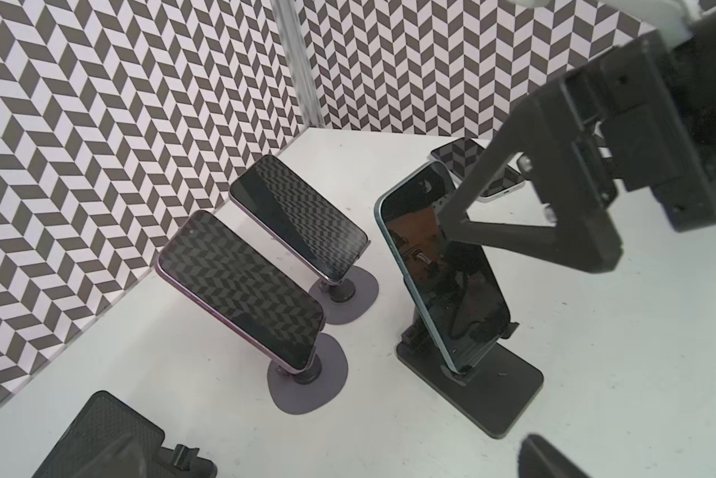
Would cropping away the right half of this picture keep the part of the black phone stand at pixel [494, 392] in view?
no
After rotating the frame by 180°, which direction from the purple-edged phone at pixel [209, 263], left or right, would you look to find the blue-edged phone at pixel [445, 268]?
left
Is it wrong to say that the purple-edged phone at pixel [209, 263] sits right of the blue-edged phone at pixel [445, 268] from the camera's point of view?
yes
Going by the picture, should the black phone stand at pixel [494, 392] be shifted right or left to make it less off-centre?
left
